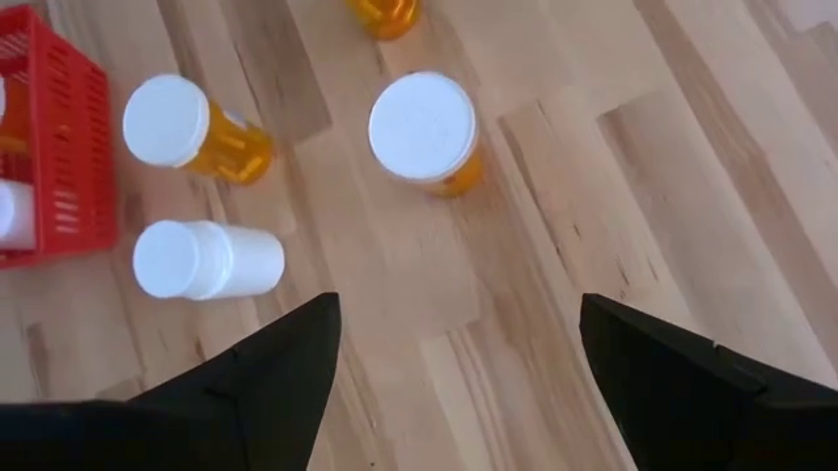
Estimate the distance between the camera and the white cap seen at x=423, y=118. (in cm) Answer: 17.3
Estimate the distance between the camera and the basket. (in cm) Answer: 25.2
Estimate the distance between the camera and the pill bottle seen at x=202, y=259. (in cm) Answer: 19.2
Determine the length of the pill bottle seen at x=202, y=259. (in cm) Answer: 7.6
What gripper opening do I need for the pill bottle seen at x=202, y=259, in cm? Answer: 3.7
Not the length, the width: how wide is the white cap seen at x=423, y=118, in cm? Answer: 4.5
